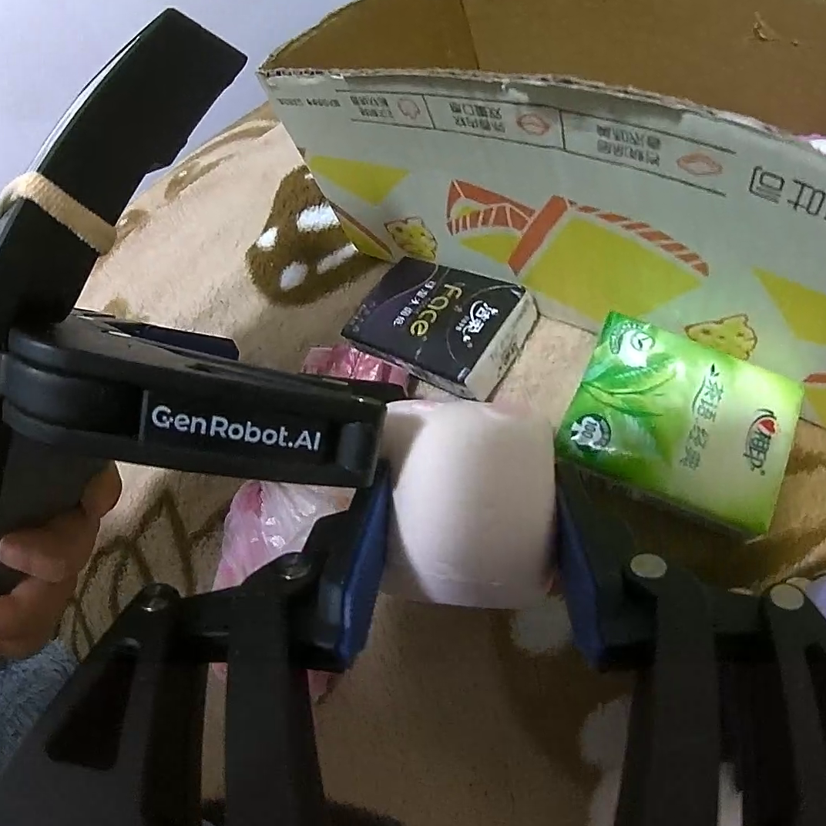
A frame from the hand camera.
The range from the camera to the pink plush toy is 10 centimeters.
Side to side, the width of the pink plush toy is about 4 centimeters.
